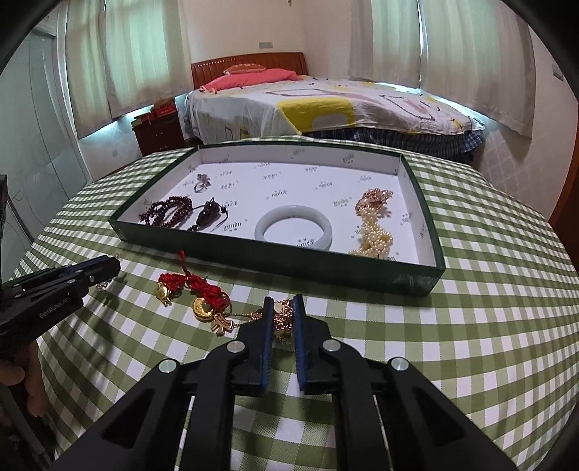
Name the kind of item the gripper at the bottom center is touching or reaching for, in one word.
Jewelry

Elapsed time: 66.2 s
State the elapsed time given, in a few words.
66.2 seconds

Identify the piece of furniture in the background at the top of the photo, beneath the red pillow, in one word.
Bed

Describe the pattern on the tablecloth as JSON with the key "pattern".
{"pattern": "checkered"}

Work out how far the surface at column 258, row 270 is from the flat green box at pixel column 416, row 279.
121 millimetres

